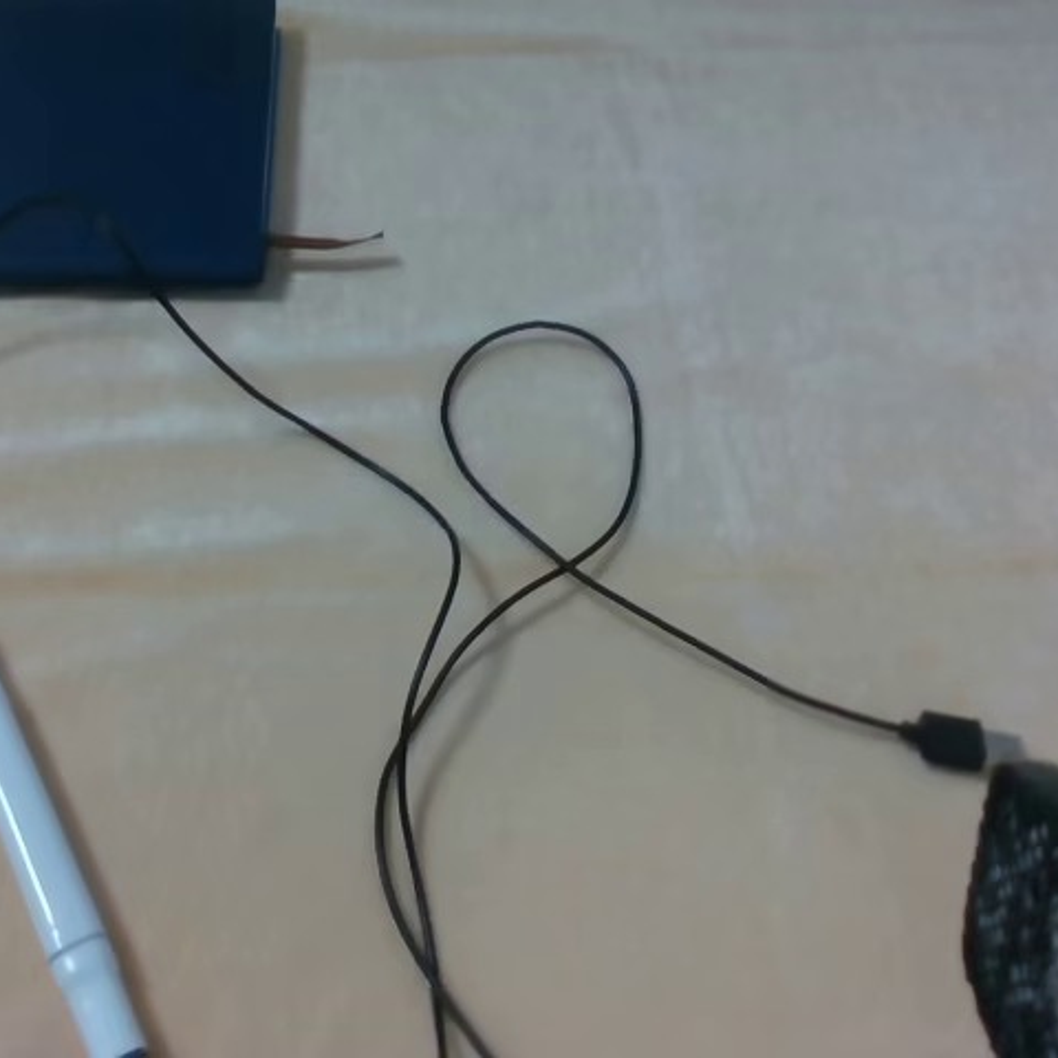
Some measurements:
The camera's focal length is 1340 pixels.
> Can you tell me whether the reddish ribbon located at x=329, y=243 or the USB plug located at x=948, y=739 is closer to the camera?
The USB plug, by the look of it.
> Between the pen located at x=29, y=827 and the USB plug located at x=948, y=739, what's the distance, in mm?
That's roughly 264 mm.
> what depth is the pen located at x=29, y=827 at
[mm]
About 374 mm.
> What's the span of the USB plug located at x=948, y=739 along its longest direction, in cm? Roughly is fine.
Probably 4 cm.
